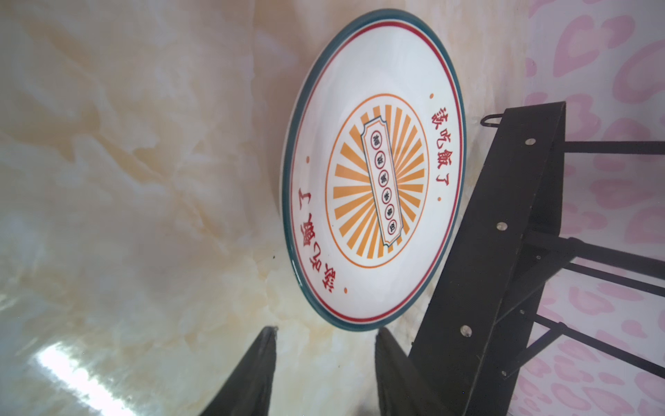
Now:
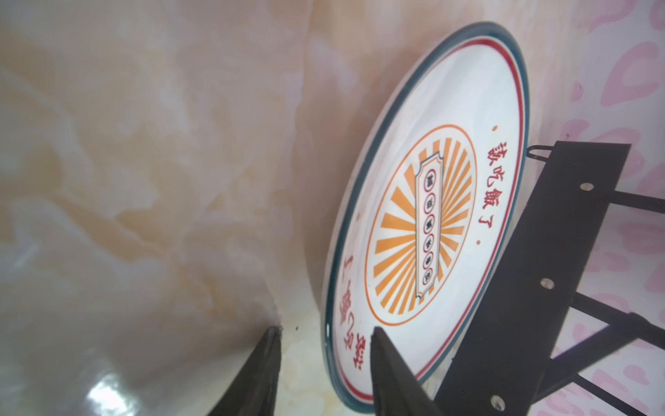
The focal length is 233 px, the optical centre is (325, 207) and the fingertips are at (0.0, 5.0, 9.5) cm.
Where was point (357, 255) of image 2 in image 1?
[315, 195]
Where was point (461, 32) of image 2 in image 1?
[363, 16]
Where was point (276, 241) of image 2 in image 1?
[247, 181]
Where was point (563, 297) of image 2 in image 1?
[515, 235]
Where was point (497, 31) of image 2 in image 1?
[403, 15]
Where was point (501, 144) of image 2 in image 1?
[441, 109]
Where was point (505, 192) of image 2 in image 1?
[455, 152]
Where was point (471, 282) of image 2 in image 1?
[437, 234]
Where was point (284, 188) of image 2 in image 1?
[249, 141]
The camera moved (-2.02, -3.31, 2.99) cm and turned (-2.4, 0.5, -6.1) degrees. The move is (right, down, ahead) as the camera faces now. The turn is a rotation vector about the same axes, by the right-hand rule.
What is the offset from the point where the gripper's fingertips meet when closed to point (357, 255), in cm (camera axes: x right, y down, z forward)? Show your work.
Match in image 1: (315, 195)
Lens distortion: small
Corrected for the turn = (315, 195) rotated by (2.4, -0.5, 6.1) degrees = (315, 184)
Shift in y = 184 - 255 = -71 px
Pixels from centre = 184 - 207 = -23 px
Depth = (focal length · move down - pixels from centre · move ahead) / shift = (233 · (-3.31) - (-23) · 2.99) / (-71) = (-771.23 - (-68.77)) / (-71) = -702.46 / (-71) = 9.9 cm
Right of the camera = (x - centre x) · depth / focal length = (357 - 325) · 9.9 / 233 = 1.4 cm
Down from the camera = (y - centre y) · depth / focal length = (255 - 207) · 9.9 / 233 = 2.0 cm
Offset = (right, down, depth) - fingertips = (1.4, 2.0, 9.9) - (0.0, 5.0, 9.5) = (1.4, -3.0, 0.4) cm
Between the fingers? no
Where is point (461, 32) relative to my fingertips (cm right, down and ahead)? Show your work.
Match in image 1: (363, 16)
Lens distortion: small
Corrected for the turn = (363, 16) rotated by (2.4, -0.5, 6.1) degrees = (384, 5)
Shift in x = 384 - 461 = -77 px
Pixels from centre = 384 - 325 = 59 px
Depth = (focal length · move right - pixels from centre · move ahead) / shift = (233 · (-2.02) - 59 · 2.99) / (-77) = (-470.66 - 176.41) / (-77) = -647.07 / (-77) = 8.4 cm
Right of the camera ≈ 5.0 cm
Down from the camera ≈ -5.9 cm
Offset = (right, down, depth) - fingertips = (5.0, -5.9, 8.4) - (0.0, 5.0, 9.5) = (5.0, -10.9, -1.1) cm
Between the fingers? no
